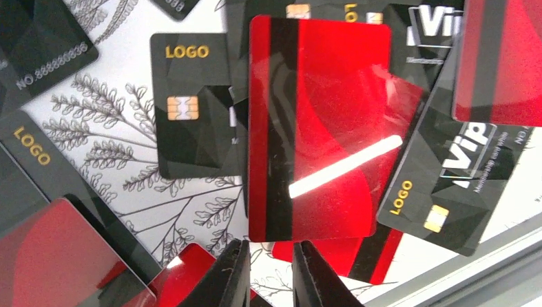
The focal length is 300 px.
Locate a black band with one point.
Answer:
(282,129)

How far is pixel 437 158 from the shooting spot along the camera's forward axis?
0.126 m

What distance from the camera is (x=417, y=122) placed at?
0.403 ft

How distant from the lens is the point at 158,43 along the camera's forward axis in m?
0.106

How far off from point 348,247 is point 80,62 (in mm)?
125

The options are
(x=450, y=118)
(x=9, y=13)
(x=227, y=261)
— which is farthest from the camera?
(x=450, y=118)

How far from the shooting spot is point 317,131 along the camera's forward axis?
11.6cm

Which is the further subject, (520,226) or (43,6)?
(520,226)

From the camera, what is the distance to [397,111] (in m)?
0.121

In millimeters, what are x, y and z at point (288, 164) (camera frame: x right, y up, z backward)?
(7, -4, -116)

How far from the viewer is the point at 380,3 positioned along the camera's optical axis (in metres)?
0.115

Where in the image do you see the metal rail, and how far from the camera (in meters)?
(470, 273), 0.138 meters

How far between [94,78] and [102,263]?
0.226 feet

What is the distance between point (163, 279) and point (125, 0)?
0.343 ft

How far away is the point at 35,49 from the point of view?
0.329 ft

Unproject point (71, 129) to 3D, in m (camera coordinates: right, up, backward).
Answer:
(-0.072, 0.009, -0.106)

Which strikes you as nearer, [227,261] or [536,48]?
[227,261]

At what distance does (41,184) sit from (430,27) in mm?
161

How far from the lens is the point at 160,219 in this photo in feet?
0.376
